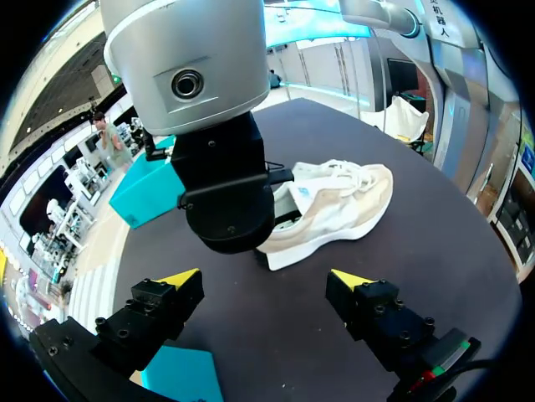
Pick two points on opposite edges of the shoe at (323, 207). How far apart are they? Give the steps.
Real size ≈ 13.0 cm
Edges: (306, 163), (335, 239)
Apparent size = √((335 − 306)² + (239 − 163)²) = 81 px
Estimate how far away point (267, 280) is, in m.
0.27
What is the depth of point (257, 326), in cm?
22.3
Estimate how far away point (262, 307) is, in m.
0.24
